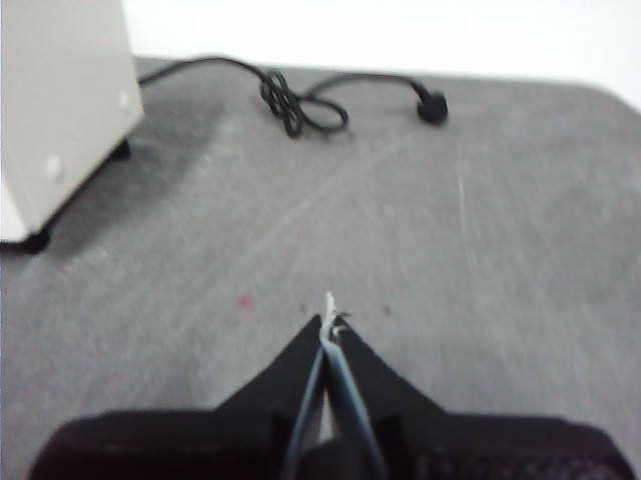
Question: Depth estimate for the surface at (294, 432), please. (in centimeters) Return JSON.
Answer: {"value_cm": 7.6}

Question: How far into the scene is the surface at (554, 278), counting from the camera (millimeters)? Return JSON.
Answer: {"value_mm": 315}

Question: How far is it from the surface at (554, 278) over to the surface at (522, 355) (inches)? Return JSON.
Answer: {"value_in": 3.2}

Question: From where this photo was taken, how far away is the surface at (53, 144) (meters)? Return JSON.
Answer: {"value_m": 0.292}

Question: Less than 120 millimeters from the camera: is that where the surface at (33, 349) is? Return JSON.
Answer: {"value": false}

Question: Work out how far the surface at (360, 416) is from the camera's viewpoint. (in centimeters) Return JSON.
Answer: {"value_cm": 8.1}

